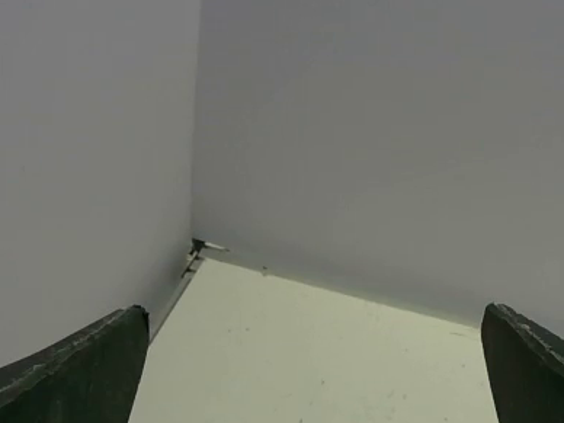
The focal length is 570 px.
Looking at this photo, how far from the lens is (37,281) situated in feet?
1.682

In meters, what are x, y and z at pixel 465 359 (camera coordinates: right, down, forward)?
(0.246, 0.199, 0.731)

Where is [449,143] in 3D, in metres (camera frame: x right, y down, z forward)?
(0.207, -0.084, 0.682)

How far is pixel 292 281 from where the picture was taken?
829 mm

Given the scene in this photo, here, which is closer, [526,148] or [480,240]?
[526,148]

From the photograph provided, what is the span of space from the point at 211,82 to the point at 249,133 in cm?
7.9

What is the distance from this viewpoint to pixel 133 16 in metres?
0.548

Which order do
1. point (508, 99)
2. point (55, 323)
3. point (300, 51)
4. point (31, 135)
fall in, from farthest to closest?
point (300, 51) → point (508, 99) → point (55, 323) → point (31, 135)

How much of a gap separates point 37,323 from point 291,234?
386mm

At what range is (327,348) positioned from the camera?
2.394ft

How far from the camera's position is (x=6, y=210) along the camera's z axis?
0.448 metres

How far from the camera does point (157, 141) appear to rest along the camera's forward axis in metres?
0.678

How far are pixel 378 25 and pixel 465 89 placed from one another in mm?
125

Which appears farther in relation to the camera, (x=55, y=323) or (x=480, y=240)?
(x=480, y=240)

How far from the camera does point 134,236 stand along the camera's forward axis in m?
0.684

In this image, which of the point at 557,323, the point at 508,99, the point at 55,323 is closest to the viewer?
the point at 55,323

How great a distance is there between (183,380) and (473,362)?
37.2 cm

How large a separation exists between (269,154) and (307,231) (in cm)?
12.8

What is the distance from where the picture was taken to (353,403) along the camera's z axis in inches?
26.14

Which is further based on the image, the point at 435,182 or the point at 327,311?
the point at 327,311

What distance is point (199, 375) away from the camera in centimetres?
68.0

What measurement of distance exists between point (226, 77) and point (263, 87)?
0.162 ft

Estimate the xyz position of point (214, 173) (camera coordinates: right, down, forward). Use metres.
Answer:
(-0.092, -0.052, 0.811)
